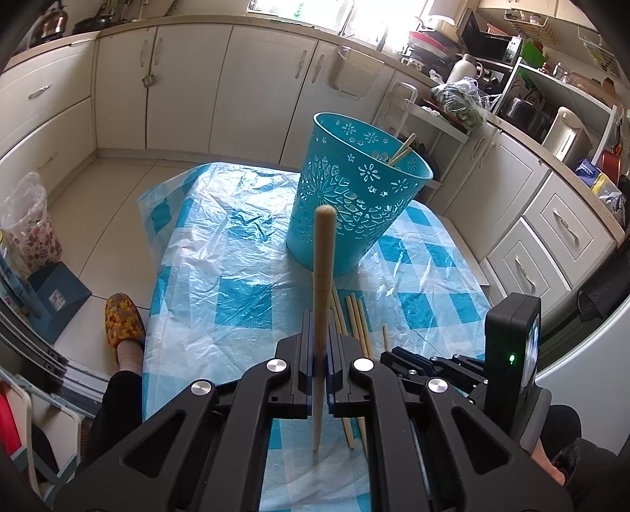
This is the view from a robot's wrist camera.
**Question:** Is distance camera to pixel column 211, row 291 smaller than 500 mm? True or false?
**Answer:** true

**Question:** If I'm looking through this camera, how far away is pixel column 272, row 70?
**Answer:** approximately 814 mm

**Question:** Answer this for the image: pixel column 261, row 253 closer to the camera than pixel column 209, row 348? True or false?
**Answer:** false

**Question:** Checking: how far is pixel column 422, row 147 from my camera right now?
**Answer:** approximately 1023 mm

